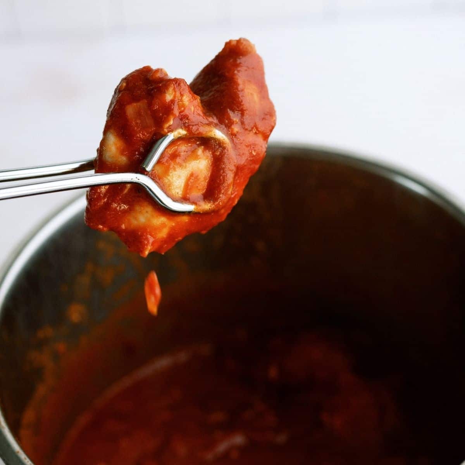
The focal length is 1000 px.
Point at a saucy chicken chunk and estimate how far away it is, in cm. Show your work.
Position in the image: (195, 154)
Opposite edges: (115, 232), (256, 53)
Size in the image = sqrt((256 - 115)^2 + (232 - 53)^2) = 228 px
Physical size ≈ 9.3 cm
Depth = focal length * physical size / size in the image = 1000 * 9.3 / 228 = 40.8 cm
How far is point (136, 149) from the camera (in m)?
0.395
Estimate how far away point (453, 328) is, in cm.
53.1
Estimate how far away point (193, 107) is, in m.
0.400
